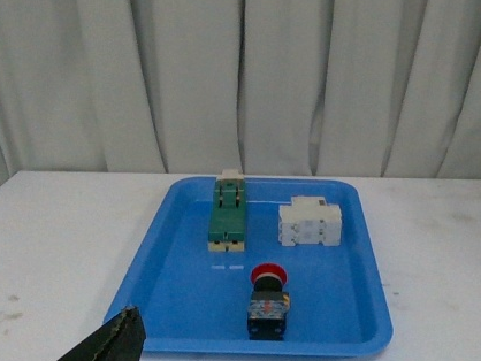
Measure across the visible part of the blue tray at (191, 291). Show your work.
Actual span ~ 26.3 cm
Opposite edges: (131, 263), (376, 269)
Span in the image = sqrt((376 - 131)**2 + (269 - 263)**2) = 245 px
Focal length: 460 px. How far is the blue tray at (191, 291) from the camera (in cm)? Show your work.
Distance from the camera = focal length * actual span / span in the image = 460 * 26.3 / 245 = 49.4 cm
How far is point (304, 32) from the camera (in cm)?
60.5
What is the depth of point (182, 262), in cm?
54.6
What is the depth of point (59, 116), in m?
0.68
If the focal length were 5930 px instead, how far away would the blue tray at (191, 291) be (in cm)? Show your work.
Distance from the camera = focal length * actual span / span in the image = 5930 * 26.3 / 245 = 636.6 cm
